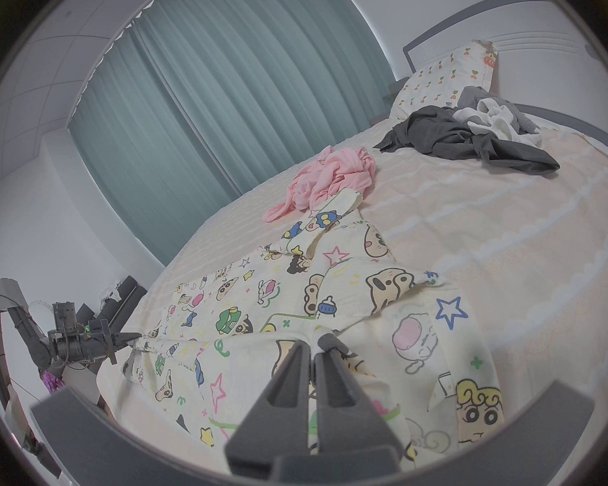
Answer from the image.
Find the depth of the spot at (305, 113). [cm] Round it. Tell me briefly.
Roughly 121 cm.
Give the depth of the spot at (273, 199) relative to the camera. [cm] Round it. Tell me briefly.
It's 69 cm away.
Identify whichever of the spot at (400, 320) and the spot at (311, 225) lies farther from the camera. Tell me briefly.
The spot at (311, 225), it's more distant.
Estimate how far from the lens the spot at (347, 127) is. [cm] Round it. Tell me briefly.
126 cm.
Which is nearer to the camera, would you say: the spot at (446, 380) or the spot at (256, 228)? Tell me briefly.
Going with the spot at (446, 380).
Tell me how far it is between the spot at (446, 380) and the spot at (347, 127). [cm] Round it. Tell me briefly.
I get 160 cm.
